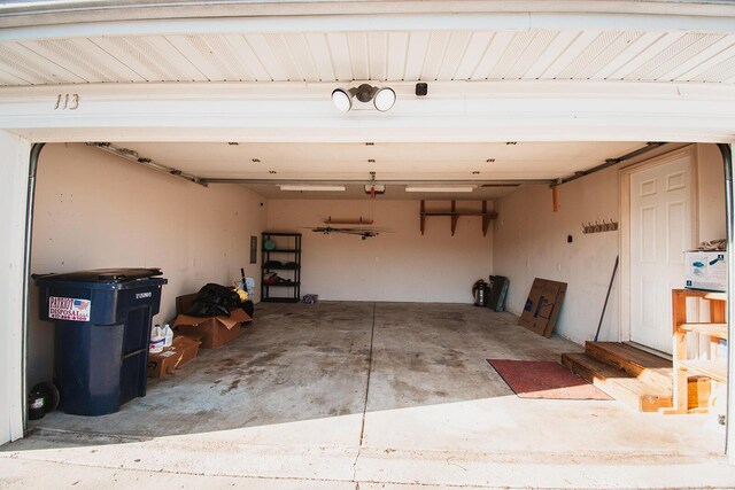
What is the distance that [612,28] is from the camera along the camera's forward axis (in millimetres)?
1536

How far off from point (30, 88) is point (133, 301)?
168cm

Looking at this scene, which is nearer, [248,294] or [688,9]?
[688,9]

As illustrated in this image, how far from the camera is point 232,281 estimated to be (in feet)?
23.2

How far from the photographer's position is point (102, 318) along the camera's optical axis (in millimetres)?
2586

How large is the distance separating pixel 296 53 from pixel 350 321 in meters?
5.26

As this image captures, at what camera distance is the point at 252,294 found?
756 centimetres

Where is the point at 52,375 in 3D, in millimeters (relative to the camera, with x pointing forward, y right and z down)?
(2994, -2867, 1191)

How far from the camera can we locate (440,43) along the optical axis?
1766 mm

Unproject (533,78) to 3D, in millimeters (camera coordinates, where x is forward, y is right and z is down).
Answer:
(2133, 1075, -1079)

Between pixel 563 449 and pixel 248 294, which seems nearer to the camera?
pixel 563 449

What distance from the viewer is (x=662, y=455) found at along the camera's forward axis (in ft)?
7.19

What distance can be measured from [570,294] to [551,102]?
397 centimetres

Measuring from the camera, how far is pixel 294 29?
1.59 metres

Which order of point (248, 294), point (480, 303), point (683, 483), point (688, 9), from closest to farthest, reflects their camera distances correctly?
point (688, 9) → point (683, 483) → point (248, 294) → point (480, 303)

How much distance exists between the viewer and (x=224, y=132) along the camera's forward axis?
7.79 feet

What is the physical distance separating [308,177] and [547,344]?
4.65m

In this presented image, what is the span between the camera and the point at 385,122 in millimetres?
2248

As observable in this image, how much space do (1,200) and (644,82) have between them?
4319 mm

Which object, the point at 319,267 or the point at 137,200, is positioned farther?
the point at 319,267

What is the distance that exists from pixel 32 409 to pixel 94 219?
6.41 feet

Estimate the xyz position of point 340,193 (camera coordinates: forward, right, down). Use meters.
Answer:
(8.03, -0.66, -1.26)

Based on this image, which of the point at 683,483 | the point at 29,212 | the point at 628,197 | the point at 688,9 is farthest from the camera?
the point at 628,197
